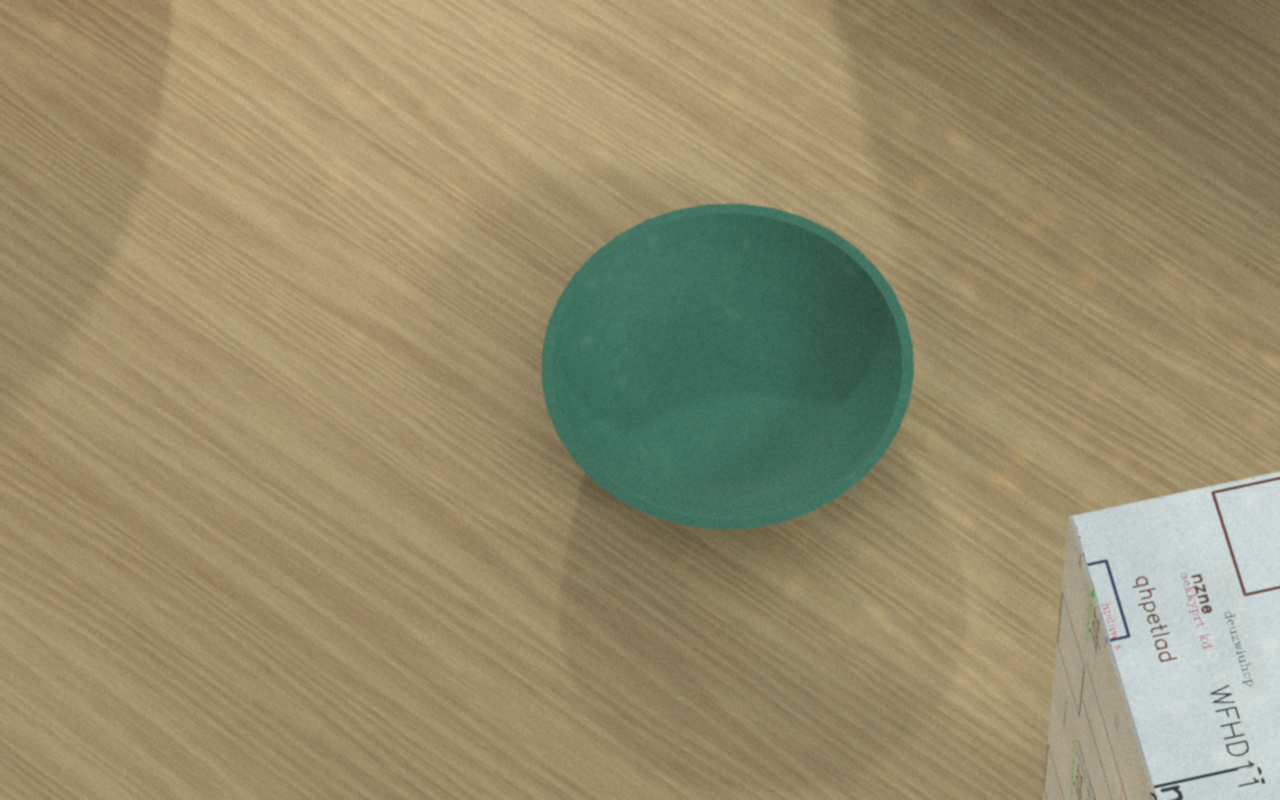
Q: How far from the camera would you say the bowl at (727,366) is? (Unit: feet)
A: 4.5
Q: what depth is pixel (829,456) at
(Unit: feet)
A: 4.5
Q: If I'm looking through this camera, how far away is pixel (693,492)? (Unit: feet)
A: 4.5
